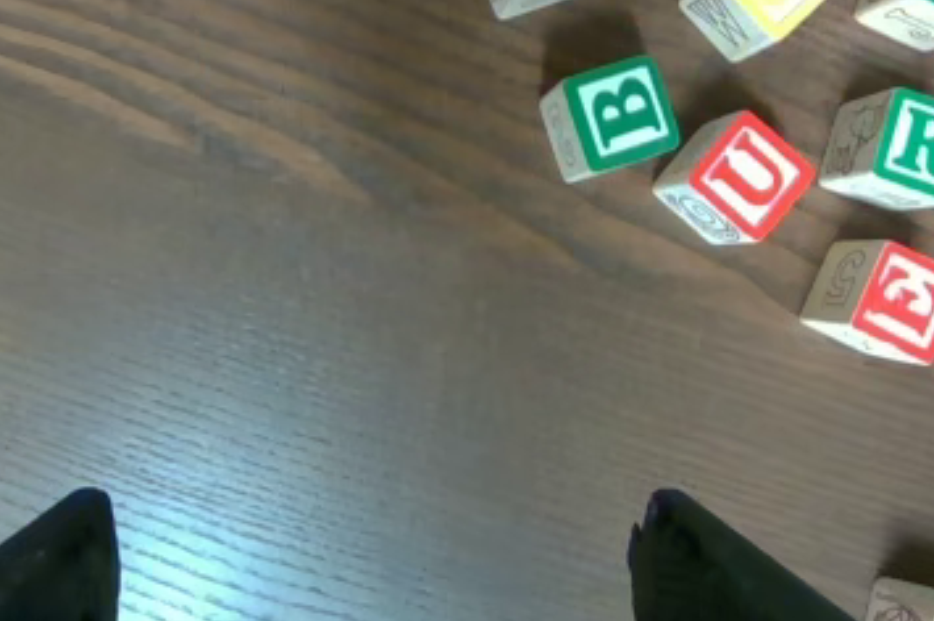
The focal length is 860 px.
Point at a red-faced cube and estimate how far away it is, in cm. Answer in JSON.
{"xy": [735, 182], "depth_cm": 25.9}
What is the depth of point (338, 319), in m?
0.282
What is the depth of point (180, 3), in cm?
28.4
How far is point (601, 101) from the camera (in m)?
0.258
